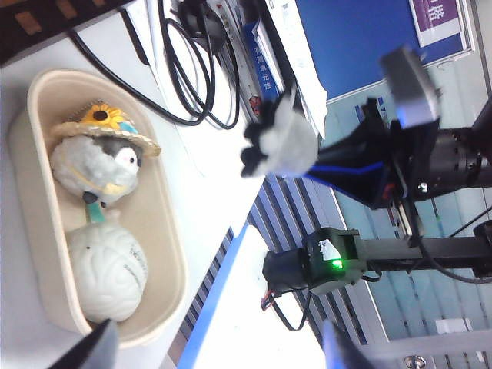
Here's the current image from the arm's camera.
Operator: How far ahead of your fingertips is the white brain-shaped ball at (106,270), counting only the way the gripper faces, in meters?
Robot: 0.100 meters
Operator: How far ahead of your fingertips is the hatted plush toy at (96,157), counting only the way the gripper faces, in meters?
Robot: 0.145 meters
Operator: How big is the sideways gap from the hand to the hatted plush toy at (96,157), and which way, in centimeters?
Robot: 9.5 centimeters left
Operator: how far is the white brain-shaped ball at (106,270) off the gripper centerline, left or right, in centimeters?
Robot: 8.3 centimeters left
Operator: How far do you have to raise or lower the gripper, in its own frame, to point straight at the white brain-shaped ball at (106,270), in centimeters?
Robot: 7.3 centimeters down
